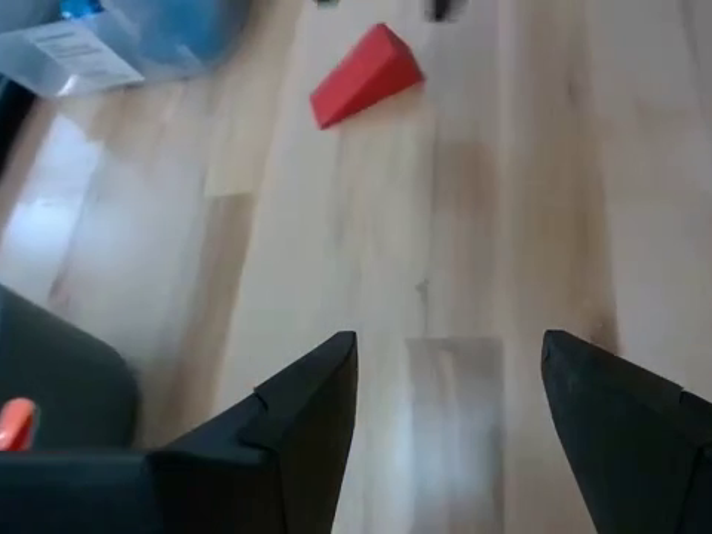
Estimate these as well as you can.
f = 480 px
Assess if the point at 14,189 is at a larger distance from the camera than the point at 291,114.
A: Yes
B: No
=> A
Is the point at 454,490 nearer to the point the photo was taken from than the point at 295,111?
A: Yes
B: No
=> A
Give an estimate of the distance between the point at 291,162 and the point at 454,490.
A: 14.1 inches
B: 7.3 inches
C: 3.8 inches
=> B
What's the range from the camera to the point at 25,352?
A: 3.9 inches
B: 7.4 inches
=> B
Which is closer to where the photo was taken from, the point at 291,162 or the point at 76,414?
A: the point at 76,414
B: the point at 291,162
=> A
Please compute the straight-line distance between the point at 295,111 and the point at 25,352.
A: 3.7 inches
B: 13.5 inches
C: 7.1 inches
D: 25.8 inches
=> C
